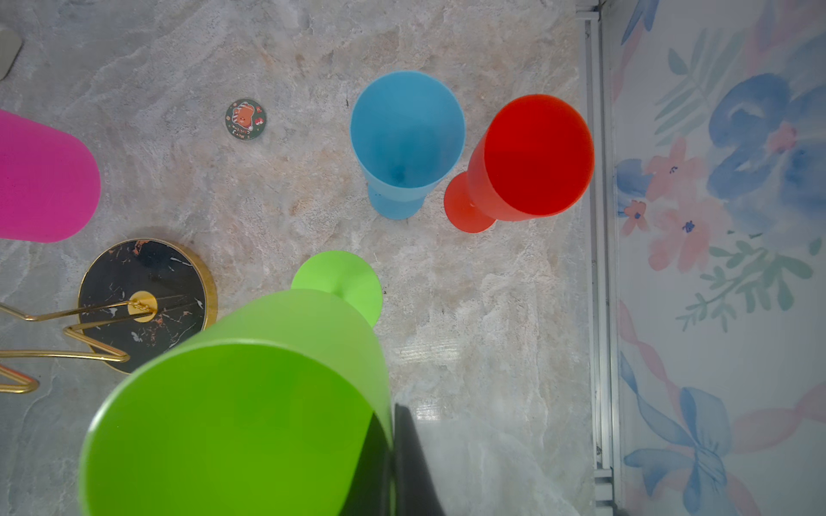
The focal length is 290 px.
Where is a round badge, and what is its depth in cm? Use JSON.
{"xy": [245, 119], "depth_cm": 36.7}
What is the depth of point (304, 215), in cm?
37.4
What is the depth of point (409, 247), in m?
0.38
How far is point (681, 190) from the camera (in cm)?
33.0
